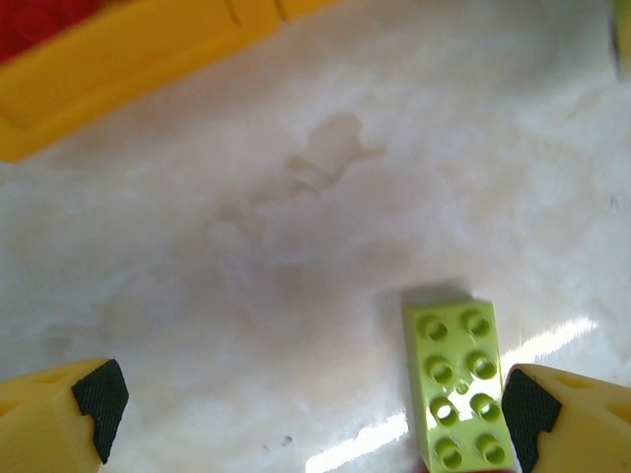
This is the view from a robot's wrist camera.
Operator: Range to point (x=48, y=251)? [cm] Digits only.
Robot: 17.3
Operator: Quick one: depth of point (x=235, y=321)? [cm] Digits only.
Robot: 17.1
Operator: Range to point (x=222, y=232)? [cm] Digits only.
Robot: 17.2
